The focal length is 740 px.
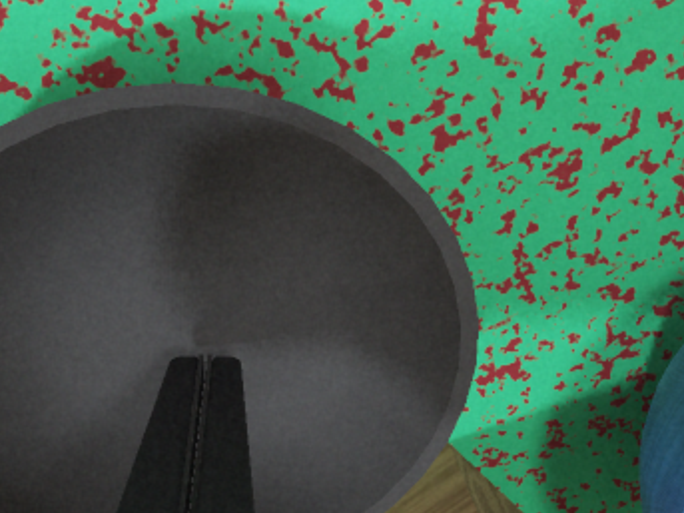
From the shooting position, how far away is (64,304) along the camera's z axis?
0.420 feet

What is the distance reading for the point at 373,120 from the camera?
0.126 m

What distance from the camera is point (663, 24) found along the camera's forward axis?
4.97 inches

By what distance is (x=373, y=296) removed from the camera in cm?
13.4

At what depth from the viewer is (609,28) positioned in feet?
0.410

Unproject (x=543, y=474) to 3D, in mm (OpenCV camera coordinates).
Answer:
(45, 49, 174)

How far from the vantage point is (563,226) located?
14.3 centimetres

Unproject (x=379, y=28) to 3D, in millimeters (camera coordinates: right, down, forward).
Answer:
(6, -37, 118)

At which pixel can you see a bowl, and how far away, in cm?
(152, 268), 12.7 cm

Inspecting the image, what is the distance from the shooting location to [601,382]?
6.43 inches

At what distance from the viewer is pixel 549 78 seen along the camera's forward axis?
127 millimetres
